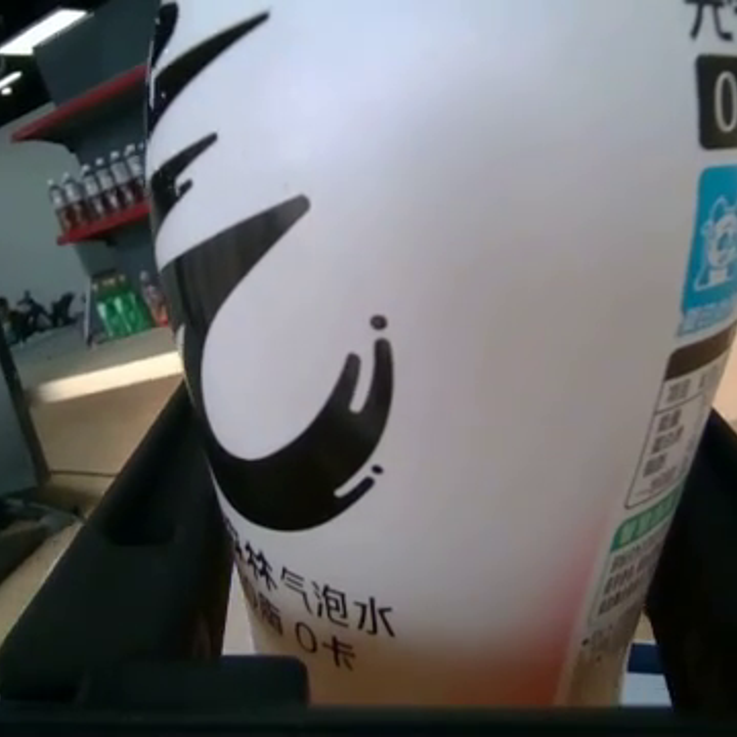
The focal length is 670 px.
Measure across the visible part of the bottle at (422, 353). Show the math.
Real span ≈ 5.8 cm
Opposite edges: (185, 353), (729, 353)
Span in the image = 729 - 185 = 544 px
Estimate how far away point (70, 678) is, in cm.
6.6
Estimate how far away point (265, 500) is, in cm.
7.5
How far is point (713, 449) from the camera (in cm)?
9.5
